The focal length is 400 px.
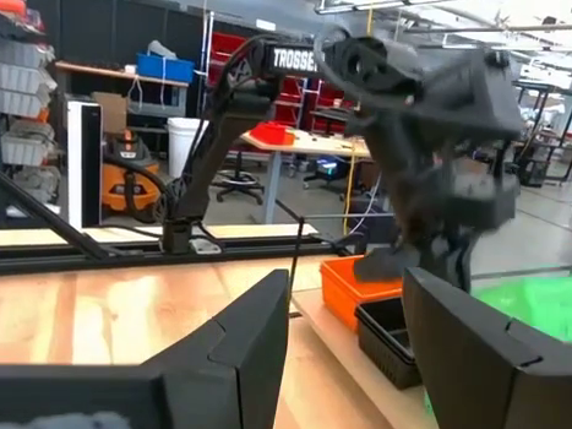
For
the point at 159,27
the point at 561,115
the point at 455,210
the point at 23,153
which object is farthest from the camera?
the point at 561,115

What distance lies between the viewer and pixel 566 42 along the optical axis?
4795 millimetres

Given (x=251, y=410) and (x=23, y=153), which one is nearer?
(x=251, y=410)

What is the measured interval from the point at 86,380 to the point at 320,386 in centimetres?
54.1

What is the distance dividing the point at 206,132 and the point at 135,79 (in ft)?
11.826

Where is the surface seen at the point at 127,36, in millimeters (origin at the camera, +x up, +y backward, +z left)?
(1757, -3992, 1551)

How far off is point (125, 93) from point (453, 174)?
13.270 ft

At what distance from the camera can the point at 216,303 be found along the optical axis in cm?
67.0

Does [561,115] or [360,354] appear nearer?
[360,354]

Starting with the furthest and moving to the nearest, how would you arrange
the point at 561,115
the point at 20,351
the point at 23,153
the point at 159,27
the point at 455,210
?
the point at 561,115 > the point at 159,27 > the point at 23,153 > the point at 20,351 > the point at 455,210

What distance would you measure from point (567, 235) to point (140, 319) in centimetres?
476.0

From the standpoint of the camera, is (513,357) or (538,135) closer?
(513,357)

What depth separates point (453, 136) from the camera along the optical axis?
1.043 feet

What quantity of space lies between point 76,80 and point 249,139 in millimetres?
2031

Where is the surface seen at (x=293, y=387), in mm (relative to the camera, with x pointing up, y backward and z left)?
(-227, -519, -10)

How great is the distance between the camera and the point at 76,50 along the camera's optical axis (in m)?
3.845

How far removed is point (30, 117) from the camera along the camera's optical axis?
240.0cm

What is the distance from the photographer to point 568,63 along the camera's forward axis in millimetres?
4851

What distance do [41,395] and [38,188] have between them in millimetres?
3041

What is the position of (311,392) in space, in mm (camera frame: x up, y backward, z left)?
(-232, -514, -34)

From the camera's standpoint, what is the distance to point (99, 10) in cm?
386.3

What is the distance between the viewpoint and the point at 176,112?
13.289 ft

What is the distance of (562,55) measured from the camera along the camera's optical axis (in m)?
4.873
